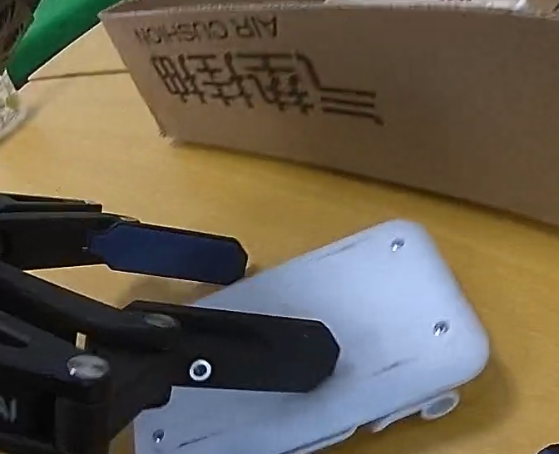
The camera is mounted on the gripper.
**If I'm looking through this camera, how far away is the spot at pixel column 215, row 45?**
Roughly 20.1 cm

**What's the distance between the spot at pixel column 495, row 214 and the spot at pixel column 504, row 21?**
Roughly 8.3 cm

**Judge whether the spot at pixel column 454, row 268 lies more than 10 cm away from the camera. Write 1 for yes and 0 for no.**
1

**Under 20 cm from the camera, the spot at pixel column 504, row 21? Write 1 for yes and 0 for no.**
1

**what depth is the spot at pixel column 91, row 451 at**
Roughly 7.6 cm

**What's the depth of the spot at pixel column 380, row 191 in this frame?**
Roughly 20.8 cm

